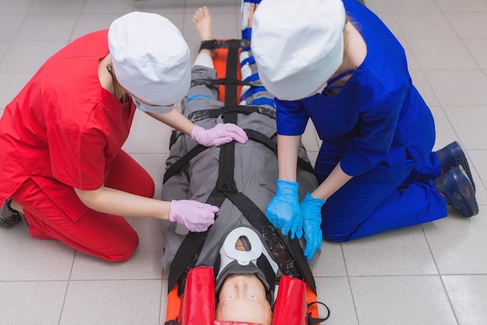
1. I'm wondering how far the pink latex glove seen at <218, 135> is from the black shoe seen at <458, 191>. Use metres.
0.78
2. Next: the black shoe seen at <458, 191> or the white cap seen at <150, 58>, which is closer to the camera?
white cap
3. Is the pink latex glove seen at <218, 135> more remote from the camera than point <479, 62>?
Nope.
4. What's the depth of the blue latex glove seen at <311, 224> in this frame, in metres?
2.00
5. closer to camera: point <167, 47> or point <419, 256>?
point <167, 47>
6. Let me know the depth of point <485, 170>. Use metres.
2.40
